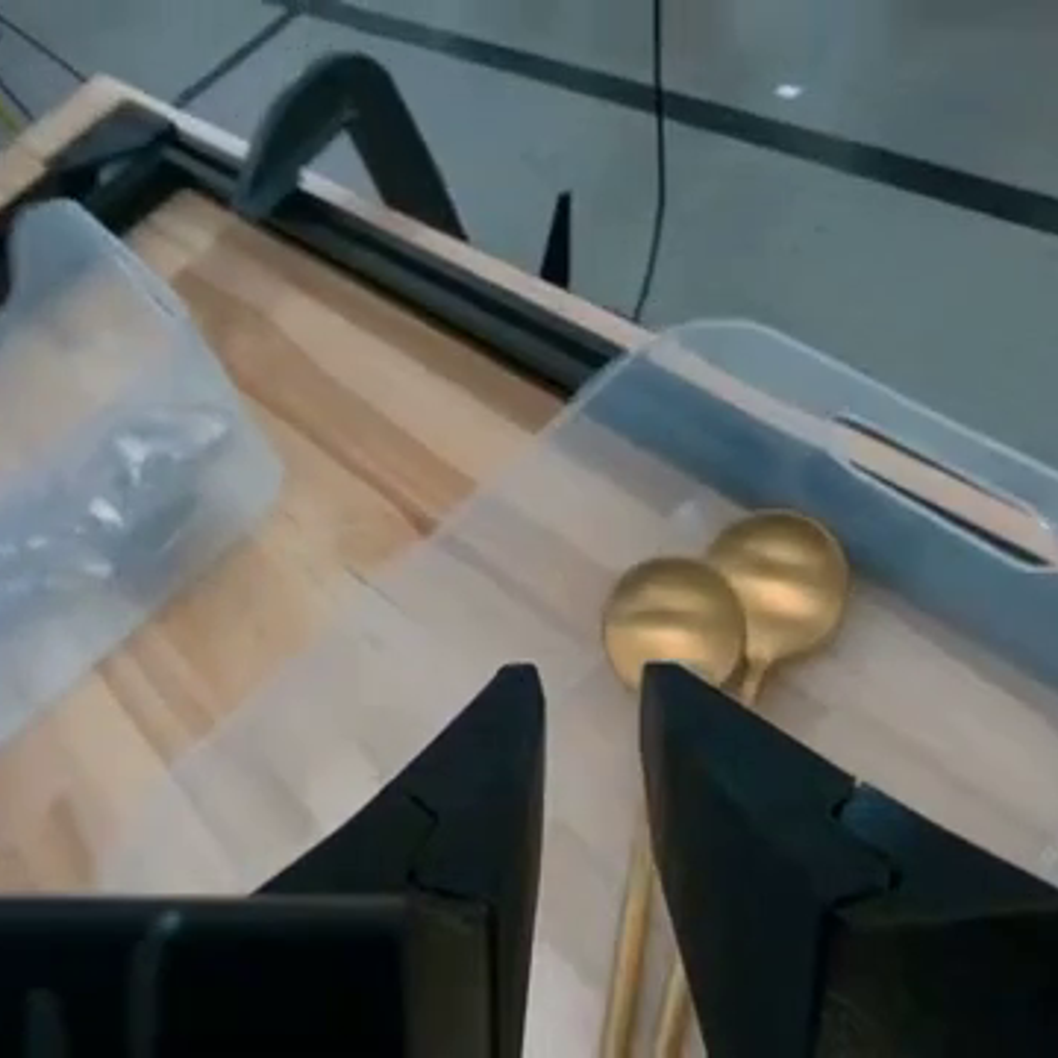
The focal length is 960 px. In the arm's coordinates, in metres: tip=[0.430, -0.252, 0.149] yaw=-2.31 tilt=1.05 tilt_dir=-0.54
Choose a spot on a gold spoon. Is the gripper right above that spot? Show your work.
Gold spoon: pixel (674, 612)
Where the gripper would land: (766, 985)
Error right in the picture ≈ -0.008 m
Error up in the picture ≈ 0.085 m
Picture right, in the arm's axes = (cos(yaw), sin(yaw)) = (cos(-2.31), sin(-2.31)) = (-0.674, -0.739)
Picture up, in the arm's axes = (-sin(yaw), cos(yaw)) = (0.739, -0.674)
Move = error right × picture right + error up × picture up = -0.008 × (-0.674, -0.739) + 0.085 × (0.739, -0.674) = (0.068, -0.051) m
Goal = tip + move = (0.430, -0.252) + (0.068, -0.051) = (0.498, -0.303) m
Distance to move = √(0.068² + (-0.051)²) = 0.085 m
Lined up (within 0.02 m)? 0.085 ≥ 0.02, so no
